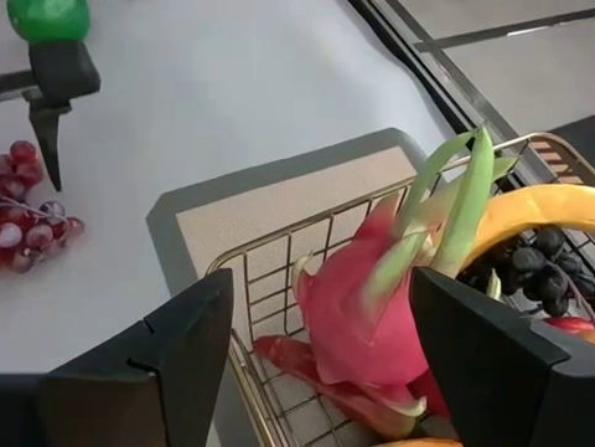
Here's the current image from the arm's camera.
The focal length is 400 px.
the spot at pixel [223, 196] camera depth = 373 millimetres
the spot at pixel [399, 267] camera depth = 194 millimetres
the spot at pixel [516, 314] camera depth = 77 millimetres
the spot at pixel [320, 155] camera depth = 413 millimetres
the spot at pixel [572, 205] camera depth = 268 millimetres
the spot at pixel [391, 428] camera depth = 261 millimetres
